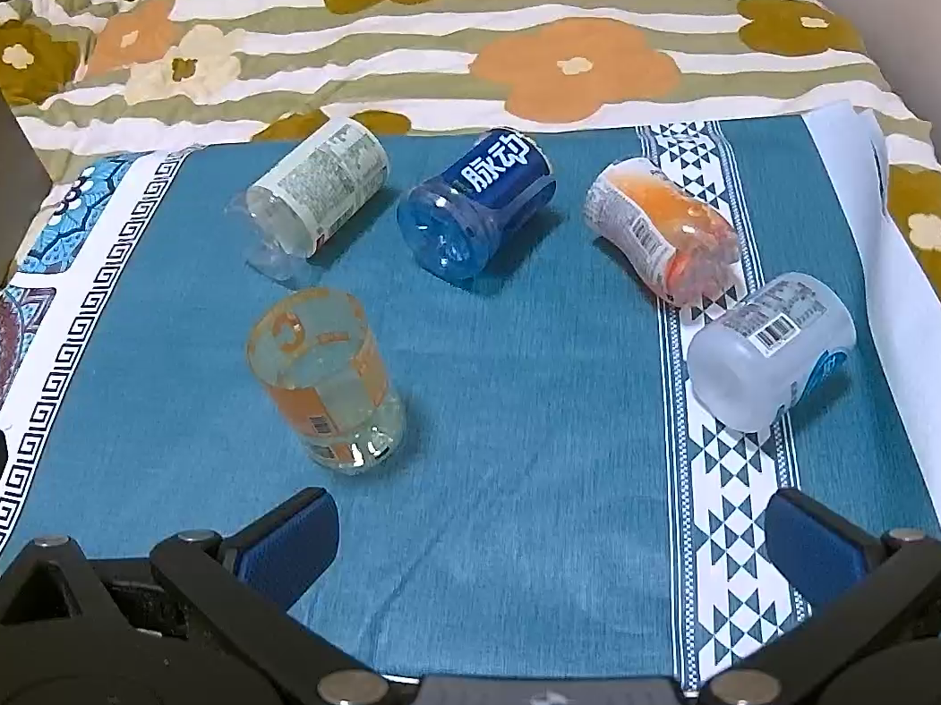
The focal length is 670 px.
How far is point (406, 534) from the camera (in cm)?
31.8
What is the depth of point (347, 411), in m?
0.300
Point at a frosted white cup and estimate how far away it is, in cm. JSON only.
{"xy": [770, 351], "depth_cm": 30.6}
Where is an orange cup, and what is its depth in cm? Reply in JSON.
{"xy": [662, 234], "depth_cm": 36.3}
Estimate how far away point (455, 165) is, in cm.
38.8
